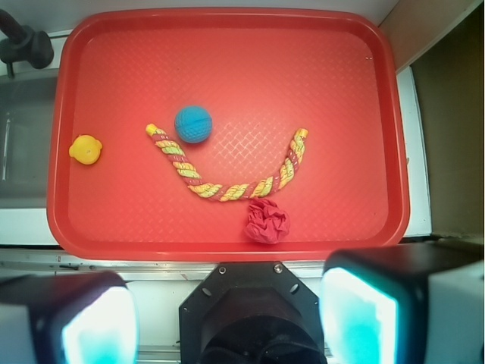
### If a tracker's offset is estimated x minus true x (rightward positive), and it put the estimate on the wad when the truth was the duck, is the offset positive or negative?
Positive

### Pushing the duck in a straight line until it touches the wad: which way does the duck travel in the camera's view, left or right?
Right

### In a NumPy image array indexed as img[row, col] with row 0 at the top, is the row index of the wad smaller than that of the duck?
No

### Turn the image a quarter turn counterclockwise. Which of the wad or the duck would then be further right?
The wad

